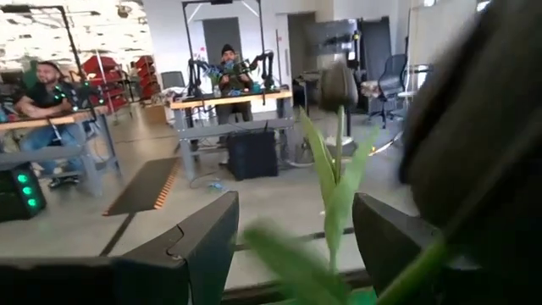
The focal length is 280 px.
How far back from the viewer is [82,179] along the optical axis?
10.617ft

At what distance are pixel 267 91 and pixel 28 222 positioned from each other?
2.591 m

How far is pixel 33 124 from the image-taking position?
251.1 centimetres

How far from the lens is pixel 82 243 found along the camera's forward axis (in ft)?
6.920

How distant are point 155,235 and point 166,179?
3.968ft

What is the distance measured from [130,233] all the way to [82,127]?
1395mm

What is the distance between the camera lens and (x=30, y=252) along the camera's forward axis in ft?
6.771

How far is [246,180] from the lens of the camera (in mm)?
3009

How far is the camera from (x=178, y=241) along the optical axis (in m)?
0.065

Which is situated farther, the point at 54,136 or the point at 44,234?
the point at 54,136

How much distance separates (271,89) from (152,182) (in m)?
1.741

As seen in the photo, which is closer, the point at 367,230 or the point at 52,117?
the point at 367,230

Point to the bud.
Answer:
[483, 127]

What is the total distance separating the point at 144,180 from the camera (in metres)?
3.290

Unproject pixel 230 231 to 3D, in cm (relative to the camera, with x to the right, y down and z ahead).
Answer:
(-1.4, 2.4, 8.7)

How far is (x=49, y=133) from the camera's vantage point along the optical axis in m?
2.761

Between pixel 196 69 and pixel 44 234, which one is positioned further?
pixel 196 69

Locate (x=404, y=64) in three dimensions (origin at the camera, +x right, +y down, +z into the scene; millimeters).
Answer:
(1911, -1316, 3979)
